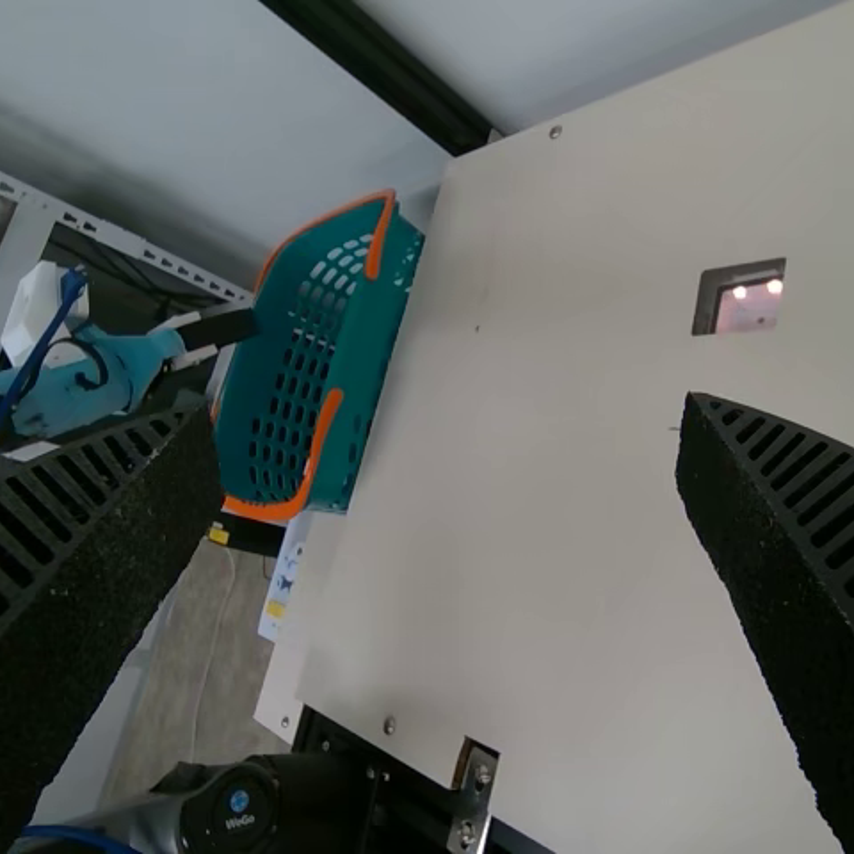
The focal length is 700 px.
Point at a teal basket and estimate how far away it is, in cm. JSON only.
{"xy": [299, 395], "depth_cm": 93.3}
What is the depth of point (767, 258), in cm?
46.8
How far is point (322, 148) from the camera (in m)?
0.968
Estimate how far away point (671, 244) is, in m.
0.530
